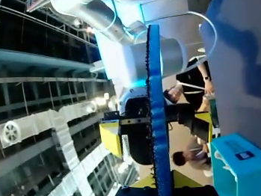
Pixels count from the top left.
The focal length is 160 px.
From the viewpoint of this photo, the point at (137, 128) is 0.224 m away.
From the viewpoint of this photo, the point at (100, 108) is 7.163 m away.
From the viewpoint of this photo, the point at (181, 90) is 1.773 m away.
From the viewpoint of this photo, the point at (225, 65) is 0.619 m away.
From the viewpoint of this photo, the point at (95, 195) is 5.109 m away.
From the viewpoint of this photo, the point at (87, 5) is 0.419 m away.
